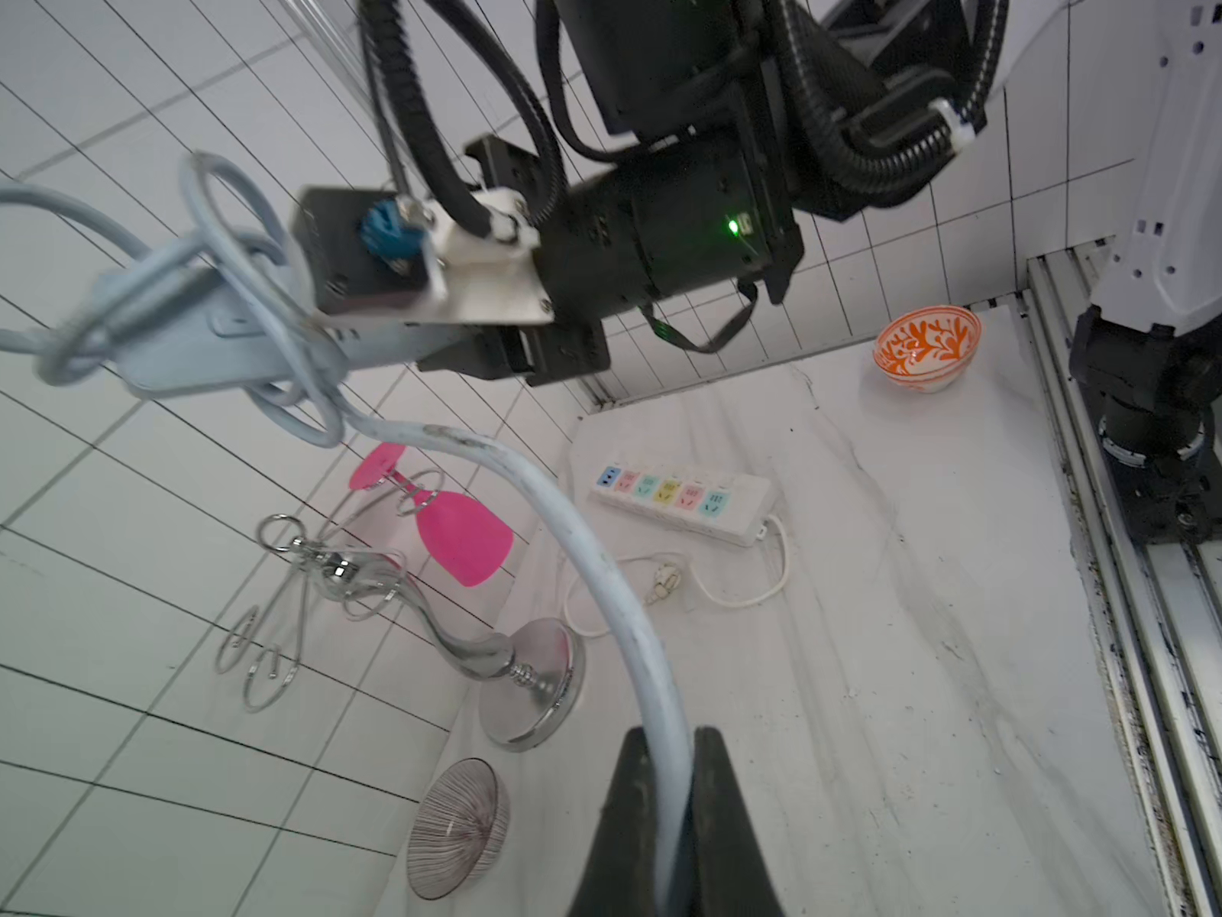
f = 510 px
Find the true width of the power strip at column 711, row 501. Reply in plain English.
The power strip at column 711, row 501 is roughly 8.2 cm across.
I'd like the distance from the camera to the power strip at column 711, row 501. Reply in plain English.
The power strip at column 711, row 501 appears at a camera distance of 63.1 cm.
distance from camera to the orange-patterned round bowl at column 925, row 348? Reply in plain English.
Looking through the camera, the orange-patterned round bowl at column 925, row 348 is about 62.6 cm away.
